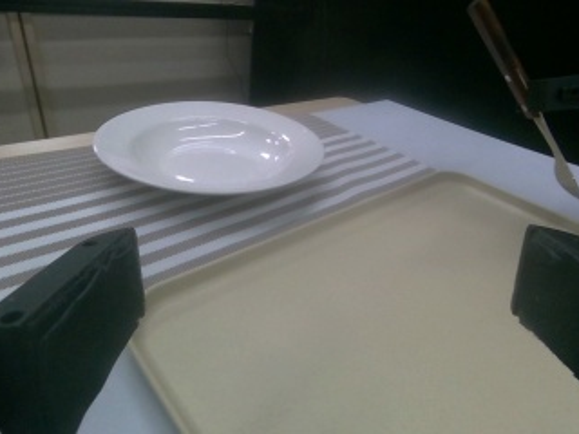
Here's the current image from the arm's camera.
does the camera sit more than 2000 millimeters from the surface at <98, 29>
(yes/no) no
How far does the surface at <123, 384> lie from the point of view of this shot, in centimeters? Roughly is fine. I'd say 19 centimeters.
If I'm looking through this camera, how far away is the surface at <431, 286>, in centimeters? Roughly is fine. Roughly 28 centimeters.
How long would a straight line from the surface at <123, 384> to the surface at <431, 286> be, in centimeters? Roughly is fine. Approximately 21 centimeters.
